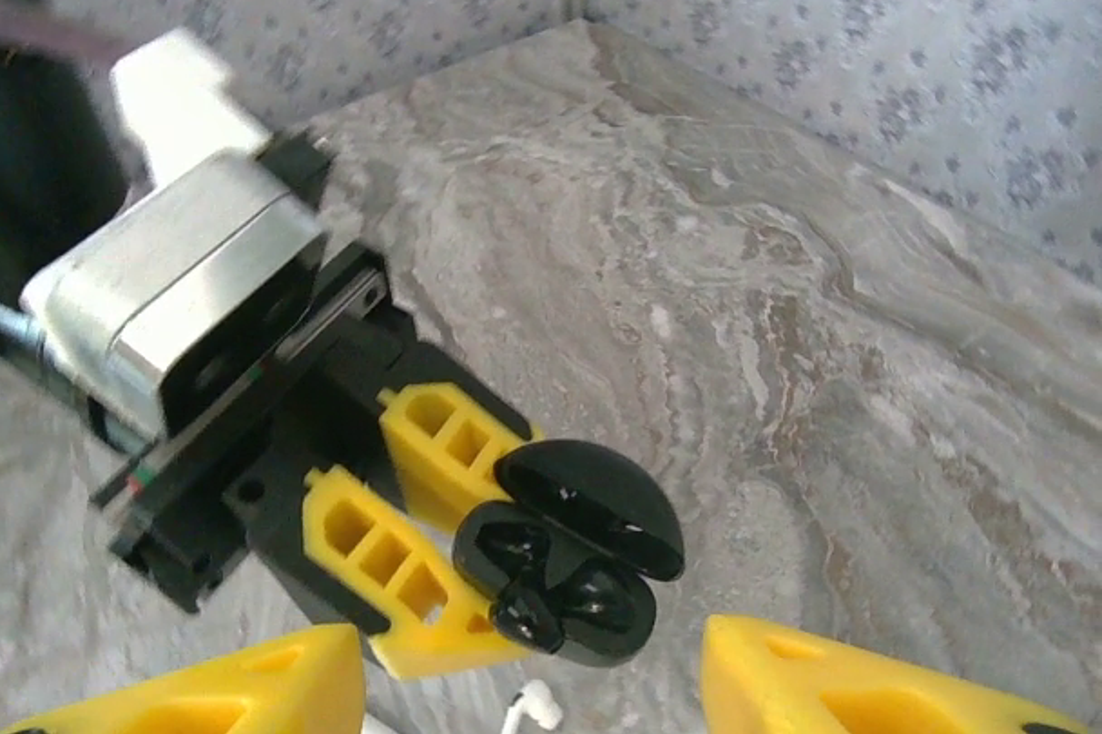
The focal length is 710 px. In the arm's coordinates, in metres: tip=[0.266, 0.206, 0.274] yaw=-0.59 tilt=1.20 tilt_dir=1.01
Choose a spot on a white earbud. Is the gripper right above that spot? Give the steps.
White earbud: at (531, 702)
Spot straight below the gripper: below the image
Offset right in the image ~ -0.016 m
Offset up in the image ~ 0.075 m
Image right, in the arm's axes = (cos(yaw), sin(yaw)) = (cos(-0.59), sin(-0.59)) = (0.831, -0.556)
Image up, in the arm's axes = (-sin(yaw), cos(yaw)) = (0.556, 0.831)
Move = offset right * image right + offset up * image up = -0.016 * (0.831, -0.556) + 0.075 * (0.556, 0.831) = (0.028, 0.071) m
New position = tip + move = (0.266, 0.206) + (0.028, 0.071) = (0.294, 0.277) m
Distance to move = sqrt(0.028**2 + 0.071**2) = 0.076 m
Lined up (within 0.02 m)? 0.076 >= 0.02, so no
